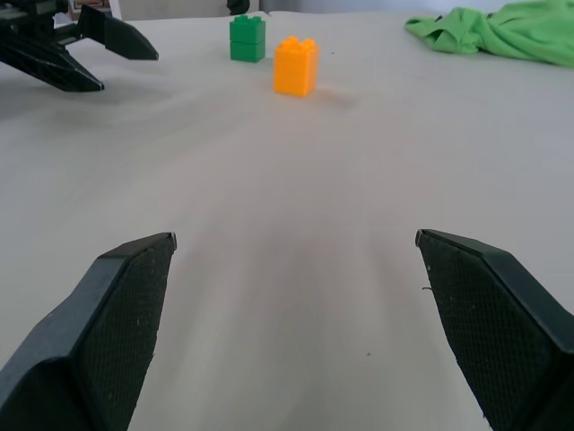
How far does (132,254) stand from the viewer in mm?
76

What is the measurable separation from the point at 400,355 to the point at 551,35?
21.45 inches

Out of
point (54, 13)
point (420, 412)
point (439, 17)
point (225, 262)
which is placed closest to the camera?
point (420, 412)

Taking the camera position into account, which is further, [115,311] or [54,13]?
[54,13]

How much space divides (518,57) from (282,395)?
555 millimetres

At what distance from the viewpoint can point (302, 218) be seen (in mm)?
174

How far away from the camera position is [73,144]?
0.23 m

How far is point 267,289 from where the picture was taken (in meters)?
0.14

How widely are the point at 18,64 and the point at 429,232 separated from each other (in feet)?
1.01

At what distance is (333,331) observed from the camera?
12.3cm

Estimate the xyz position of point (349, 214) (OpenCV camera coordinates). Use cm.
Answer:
(3.4, 0.1, 17.6)

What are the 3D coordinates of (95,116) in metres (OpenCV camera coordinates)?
(-0.138, -0.071, 0.260)

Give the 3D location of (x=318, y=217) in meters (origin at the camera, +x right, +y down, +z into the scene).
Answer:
(0.019, 0.003, 0.174)

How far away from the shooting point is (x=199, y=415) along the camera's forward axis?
0.10 meters

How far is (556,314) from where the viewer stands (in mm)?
60

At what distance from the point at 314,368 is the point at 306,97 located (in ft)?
0.82

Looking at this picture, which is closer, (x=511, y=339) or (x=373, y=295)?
(x=511, y=339)

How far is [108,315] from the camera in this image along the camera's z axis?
0.06 m

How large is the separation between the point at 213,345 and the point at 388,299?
0.07m

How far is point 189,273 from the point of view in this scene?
14.4cm

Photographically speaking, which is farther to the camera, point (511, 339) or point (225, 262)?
point (225, 262)

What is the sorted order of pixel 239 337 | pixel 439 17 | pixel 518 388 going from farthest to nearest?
pixel 439 17, pixel 239 337, pixel 518 388

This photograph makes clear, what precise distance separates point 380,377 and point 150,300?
0.07 metres
